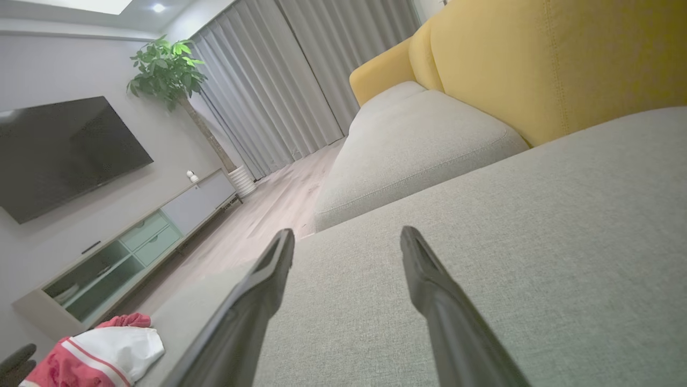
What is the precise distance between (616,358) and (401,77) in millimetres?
2868

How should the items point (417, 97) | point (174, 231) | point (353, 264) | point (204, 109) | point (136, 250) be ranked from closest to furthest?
1. point (353, 264)
2. point (417, 97)
3. point (136, 250)
4. point (174, 231)
5. point (204, 109)

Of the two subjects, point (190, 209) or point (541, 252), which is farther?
point (190, 209)

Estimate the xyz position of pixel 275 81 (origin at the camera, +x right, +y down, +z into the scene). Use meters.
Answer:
(-0.943, -1.841, 3.646)

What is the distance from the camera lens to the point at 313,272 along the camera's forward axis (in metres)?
0.375

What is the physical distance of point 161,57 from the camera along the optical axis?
2.817 meters

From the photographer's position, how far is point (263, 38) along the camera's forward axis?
3.414 meters

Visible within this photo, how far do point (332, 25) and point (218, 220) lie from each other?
2783mm

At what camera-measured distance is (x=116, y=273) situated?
186.0 cm

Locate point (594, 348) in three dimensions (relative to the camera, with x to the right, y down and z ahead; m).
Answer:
(0.157, 0.083, 0.157)

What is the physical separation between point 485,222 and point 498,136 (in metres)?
0.398

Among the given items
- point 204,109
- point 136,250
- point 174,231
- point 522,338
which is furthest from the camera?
point 204,109

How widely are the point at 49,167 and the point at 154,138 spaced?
45.06 inches

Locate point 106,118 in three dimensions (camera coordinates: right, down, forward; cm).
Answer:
(-220.9, -89.6, 238.1)

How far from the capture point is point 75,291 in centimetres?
162.0

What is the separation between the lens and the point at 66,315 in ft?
4.892

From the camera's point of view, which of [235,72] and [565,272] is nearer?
[565,272]

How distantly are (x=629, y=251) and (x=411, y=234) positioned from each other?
0.701 feet

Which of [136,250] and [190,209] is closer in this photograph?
[136,250]

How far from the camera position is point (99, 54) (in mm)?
2584

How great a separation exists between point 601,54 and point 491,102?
0.326m

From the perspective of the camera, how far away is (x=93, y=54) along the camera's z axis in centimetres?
252.5

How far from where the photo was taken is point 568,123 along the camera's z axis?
0.484 metres
